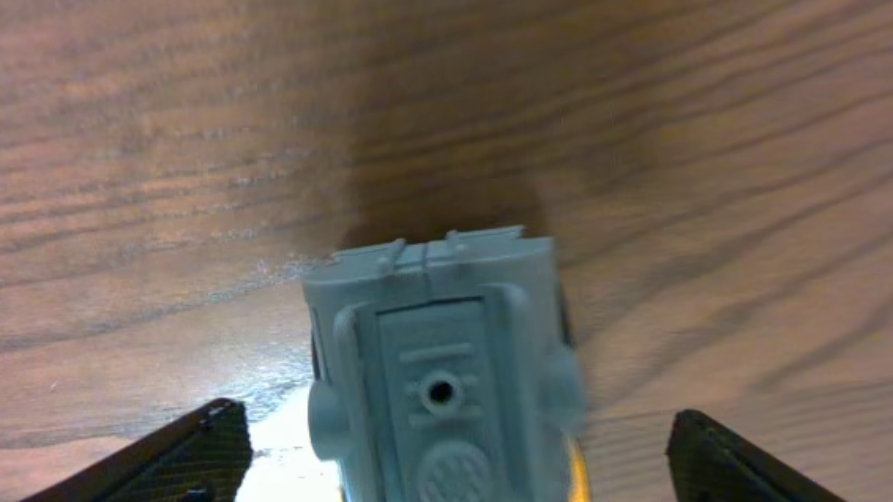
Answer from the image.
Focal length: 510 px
(1) Gripper vs the grey plastic toy @ 447,401 in the camera picture: move up or move down to point straight at it?
A) down
B) up
Solution: B
(2) left/right distance from the fingertips to the grey plastic toy @ 447,401
Solution: left: 0.1 cm
